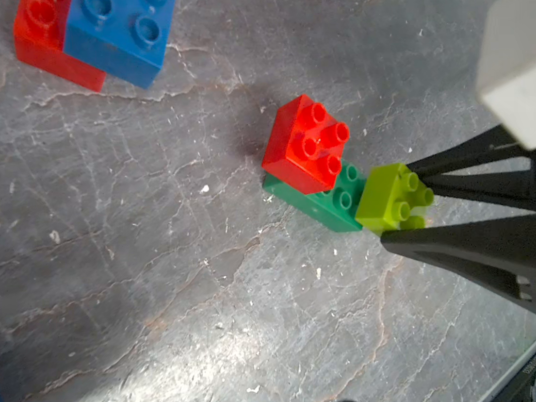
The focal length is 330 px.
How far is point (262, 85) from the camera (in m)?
0.184
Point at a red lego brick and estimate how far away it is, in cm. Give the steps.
Position in the image: (308, 140)
Edge pixels: (271, 134), (341, 155)
Size in pixels = √((341 - 271)² + (155 - 134)²) = 73 px
Real size ≈ 3.5 cm
Distance = focal length × real size / size in pixels = 330 × 3.5 / 73 = 15.8 cm
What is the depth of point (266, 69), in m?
0.186
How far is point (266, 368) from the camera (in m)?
0.180
